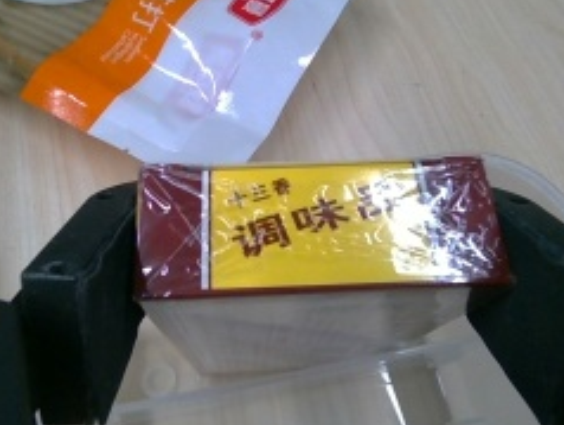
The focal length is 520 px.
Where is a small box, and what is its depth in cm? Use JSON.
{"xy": [311, 262], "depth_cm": 7.4}
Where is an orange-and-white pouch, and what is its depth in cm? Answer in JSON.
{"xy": [171, 77], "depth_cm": 21.8}
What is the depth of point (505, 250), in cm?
7.7
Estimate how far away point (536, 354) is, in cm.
7.4
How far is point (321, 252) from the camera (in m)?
0.075
